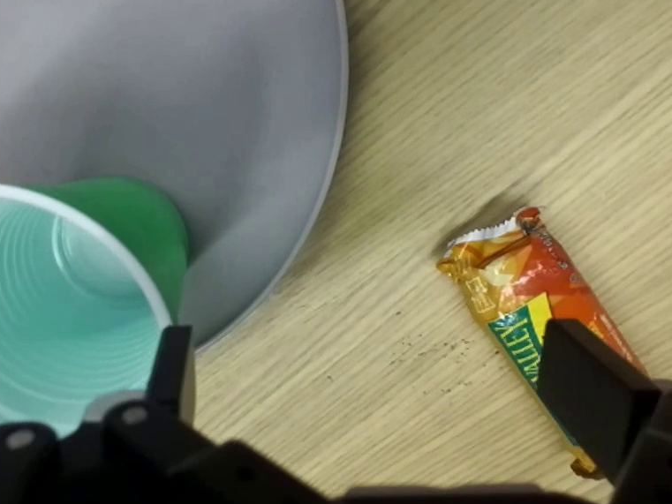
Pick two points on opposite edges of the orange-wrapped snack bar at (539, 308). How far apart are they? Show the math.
True size ≈ 4.0 cm
Opposite edges: (495, 338), (583, 280)
Size in pixels = √((583 − 495)² + (338 − 280)²) = 105 px
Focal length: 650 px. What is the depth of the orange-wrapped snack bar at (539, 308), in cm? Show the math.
Distance from the camera = focal length × true size / size in pixels = 650 × 4.0 / 105 = 24.8 cm
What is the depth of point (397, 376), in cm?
28.8
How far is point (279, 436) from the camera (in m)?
0.301
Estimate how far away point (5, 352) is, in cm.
22.6
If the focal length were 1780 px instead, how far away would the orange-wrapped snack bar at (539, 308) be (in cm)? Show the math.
Distance from the camera = focal length × true size / size in pixels = 1780 × 4.0 / 105 = 67.8 cm
